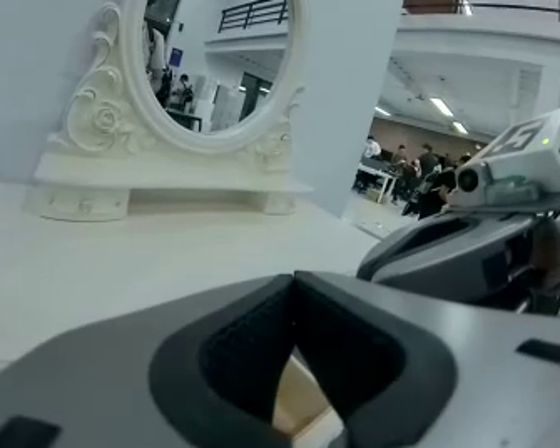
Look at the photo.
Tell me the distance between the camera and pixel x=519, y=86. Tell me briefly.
Pixel x=519, y=86 sits 236.1 cm from the camera.
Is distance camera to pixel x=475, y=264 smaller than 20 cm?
yes
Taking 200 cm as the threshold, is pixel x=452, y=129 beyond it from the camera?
yes
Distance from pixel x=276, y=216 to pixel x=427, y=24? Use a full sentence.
Taking depth into account, pixel x=427, y=24 and pixel x=276, y=216 are 322.7 cm apart.
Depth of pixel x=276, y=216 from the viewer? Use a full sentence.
From where the picture was taken, pixel x=276, y=216 is about 78.3 cm away.
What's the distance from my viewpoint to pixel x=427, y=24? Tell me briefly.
The scene depth at pixel x=427, y=24 is 211.4 cm.
